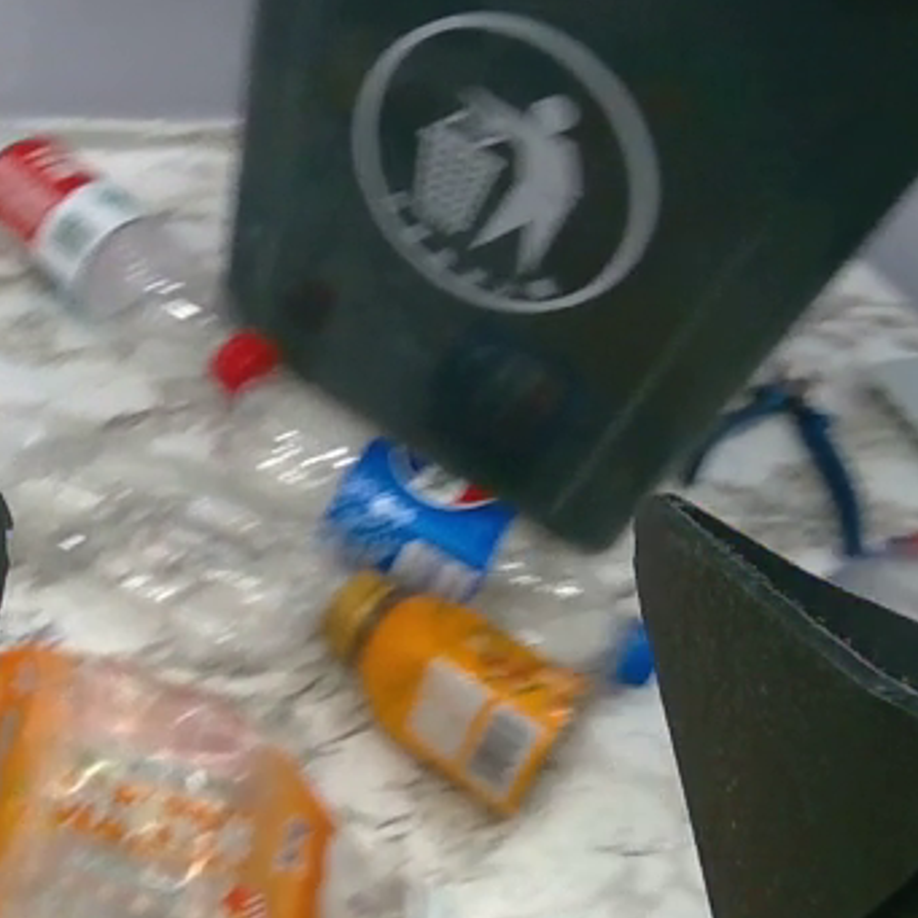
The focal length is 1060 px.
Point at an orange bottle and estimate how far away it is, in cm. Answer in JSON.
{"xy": [469, 695], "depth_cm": 41.9}
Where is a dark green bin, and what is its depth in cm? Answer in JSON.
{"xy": [631, 14], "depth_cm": 36.6}
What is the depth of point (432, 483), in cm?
49.3
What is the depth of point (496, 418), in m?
0.524
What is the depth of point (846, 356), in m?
0.746
